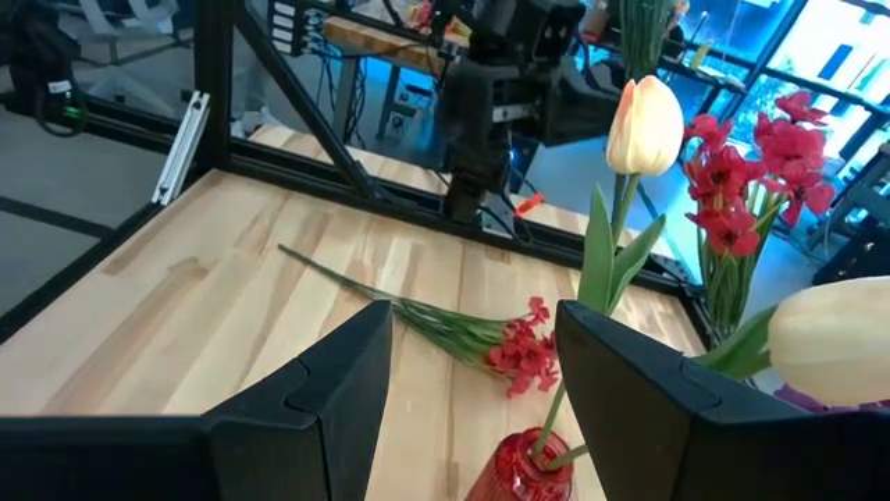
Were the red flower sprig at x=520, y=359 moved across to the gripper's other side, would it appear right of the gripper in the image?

No

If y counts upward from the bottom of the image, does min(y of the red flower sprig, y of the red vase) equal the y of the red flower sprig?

No

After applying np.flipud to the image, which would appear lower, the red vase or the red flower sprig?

The red flower sprig

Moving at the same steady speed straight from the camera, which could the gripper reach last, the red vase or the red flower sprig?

The red flower sprig

